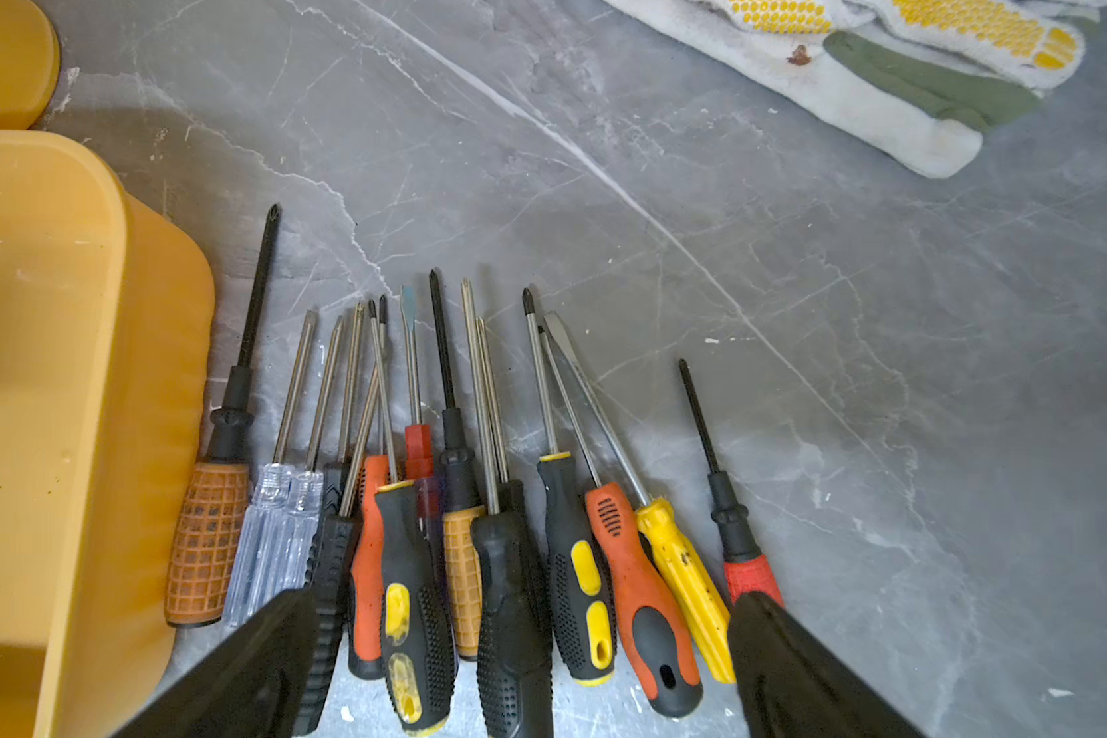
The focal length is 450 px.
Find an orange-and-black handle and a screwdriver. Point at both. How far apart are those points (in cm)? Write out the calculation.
Orange-and-black handle: pixel (652, 624), depth ≈ 17.5 cm
Screwdriver: pixel (209, 524), depth ≈ 19.5 cm
Difference in the image plane ≈ 18.9 cm
Depth difference = 19.5 − 17.5 = 2.0 cm
Total distance = √(difference in the image plane² + depth difference²) = √(18.9² + 2.0²) = 19.0 cm
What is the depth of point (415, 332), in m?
0.22
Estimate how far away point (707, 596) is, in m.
0.18
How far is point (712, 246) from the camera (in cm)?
21.7
